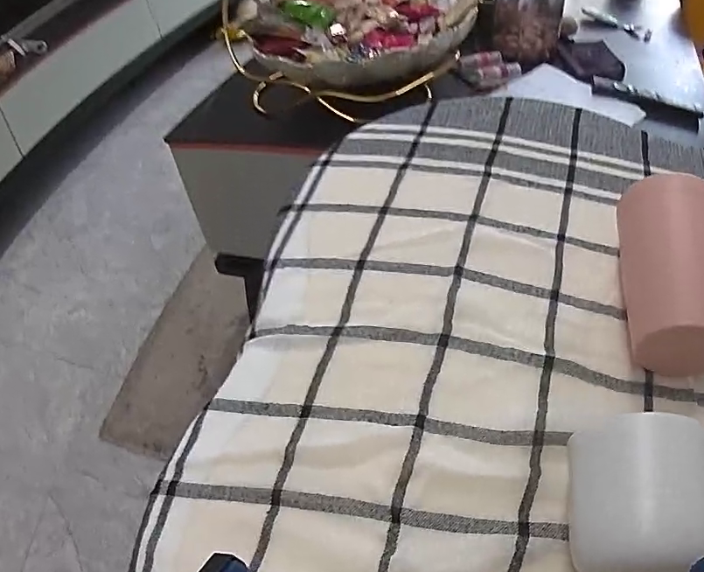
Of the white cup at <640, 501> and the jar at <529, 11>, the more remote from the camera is the jar.
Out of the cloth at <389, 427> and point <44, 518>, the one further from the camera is point <44, 518>.
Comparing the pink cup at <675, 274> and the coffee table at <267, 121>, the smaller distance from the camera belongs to the pink cup.
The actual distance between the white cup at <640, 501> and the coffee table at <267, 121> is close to 60.6 cm.
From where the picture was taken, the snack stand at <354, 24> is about 60.9 cm away.
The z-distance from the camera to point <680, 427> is 18.1 cm.
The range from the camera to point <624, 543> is 17.1 cm.
